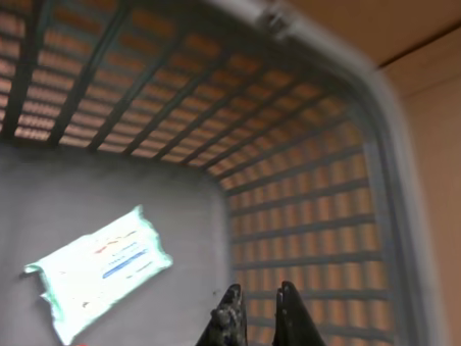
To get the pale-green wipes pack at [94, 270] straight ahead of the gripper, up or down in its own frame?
down

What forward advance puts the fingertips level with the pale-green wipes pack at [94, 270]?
0.191 meters

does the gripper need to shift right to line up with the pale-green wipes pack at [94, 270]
no

